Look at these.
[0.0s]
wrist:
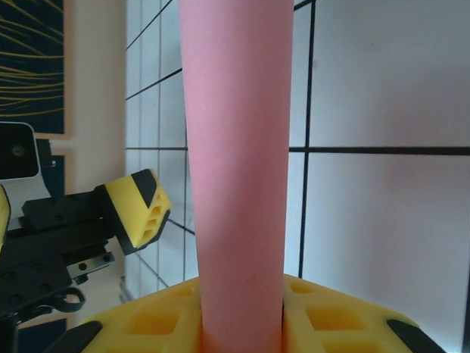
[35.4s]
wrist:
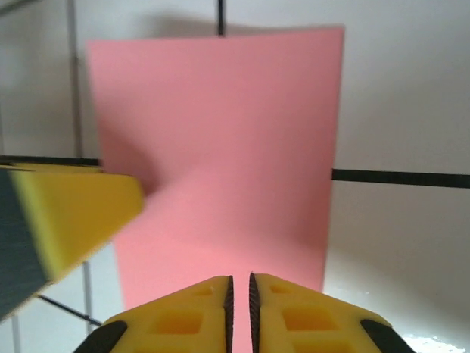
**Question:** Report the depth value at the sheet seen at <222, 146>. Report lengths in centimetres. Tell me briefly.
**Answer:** Estimated at 12.4 cm.

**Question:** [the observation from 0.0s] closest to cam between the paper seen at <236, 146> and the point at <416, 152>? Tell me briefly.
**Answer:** The paper seen at <236, 146>.

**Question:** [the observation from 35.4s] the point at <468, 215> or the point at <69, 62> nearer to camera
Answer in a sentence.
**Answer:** That's the point at <468, 215>.

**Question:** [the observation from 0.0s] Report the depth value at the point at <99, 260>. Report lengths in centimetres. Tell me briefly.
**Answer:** 23.7 cm, roughly.

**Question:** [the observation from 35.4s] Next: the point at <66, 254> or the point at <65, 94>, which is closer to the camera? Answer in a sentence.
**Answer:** The point at <66, 254> is in front.

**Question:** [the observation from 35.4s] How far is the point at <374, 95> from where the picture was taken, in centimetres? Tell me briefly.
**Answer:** Estimated at 9.5 cm.

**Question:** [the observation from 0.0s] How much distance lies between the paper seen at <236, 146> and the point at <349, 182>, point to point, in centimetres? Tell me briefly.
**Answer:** ~14.0 cm

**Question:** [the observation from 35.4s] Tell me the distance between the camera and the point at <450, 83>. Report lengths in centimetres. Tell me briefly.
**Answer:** Estimated at 8.5 cm.

